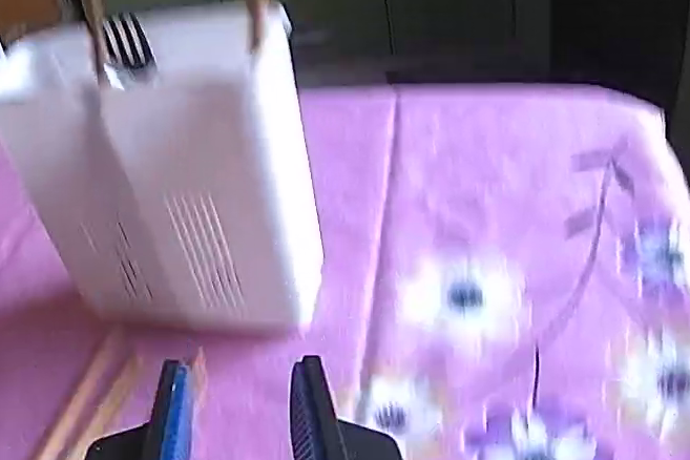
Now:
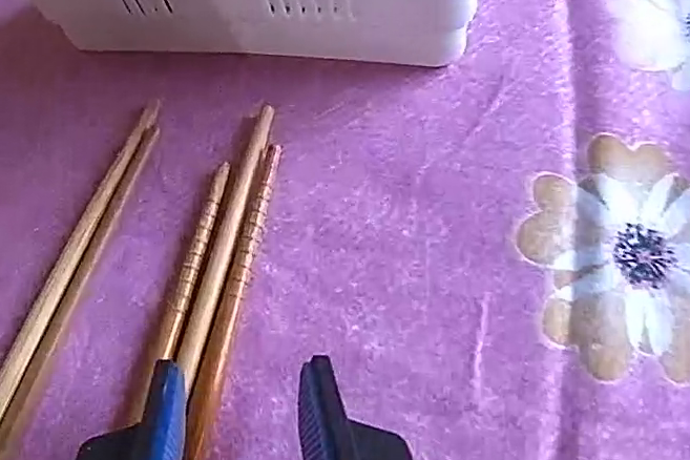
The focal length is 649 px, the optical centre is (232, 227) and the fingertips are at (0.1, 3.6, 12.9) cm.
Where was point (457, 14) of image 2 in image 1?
[296, 305]
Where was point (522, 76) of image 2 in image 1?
[337, 333]
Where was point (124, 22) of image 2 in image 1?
[127, 304]
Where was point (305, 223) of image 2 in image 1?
[218, 411]
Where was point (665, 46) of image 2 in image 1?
[428, 309]
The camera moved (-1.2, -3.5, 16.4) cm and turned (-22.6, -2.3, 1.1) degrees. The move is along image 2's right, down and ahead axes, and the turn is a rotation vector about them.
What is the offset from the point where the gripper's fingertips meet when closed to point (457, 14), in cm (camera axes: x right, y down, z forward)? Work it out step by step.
Match in image 1: (296, 305)
Lens distortion: too large to triangulate
Estimated depth ≈ 15.1 cm
Right of the camera ≈ 5.7 cm
Down from the camera ≈ -5.4 cm
Offset = (right, down, depth) - fingertips = (5.7, -5.4, 15.1) - (0.1, 3.6, 12.9) = (5.6, -9.0, 2.2) cm
Is that point where the fingertips would close? no
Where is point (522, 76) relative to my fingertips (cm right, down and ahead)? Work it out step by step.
Match in image 1: (337, 333)
Lens distortion: too large to triangulate
Estimated depth ≈ 16.4 cm
Right of the camera ≈ 8.1 cm
Down from the camera ≈ -4.2 cm
Offset = (right, down, depth) - fingertips = (8.1, -4.2, 16.4) - (0.1, 3.6, 12.9) = (8.0, -7.8, 3.5) cm
Is that point where the fingertips would close? no
